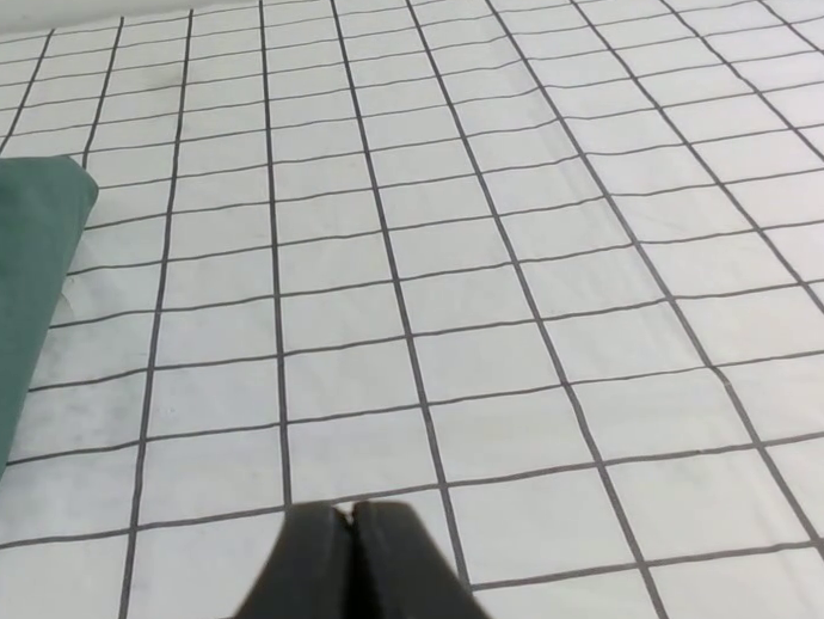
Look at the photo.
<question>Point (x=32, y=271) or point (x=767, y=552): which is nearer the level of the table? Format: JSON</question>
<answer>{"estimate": "point (x=767, y=552)"}</answer>
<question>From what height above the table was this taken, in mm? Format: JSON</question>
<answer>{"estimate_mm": 233}</answer>
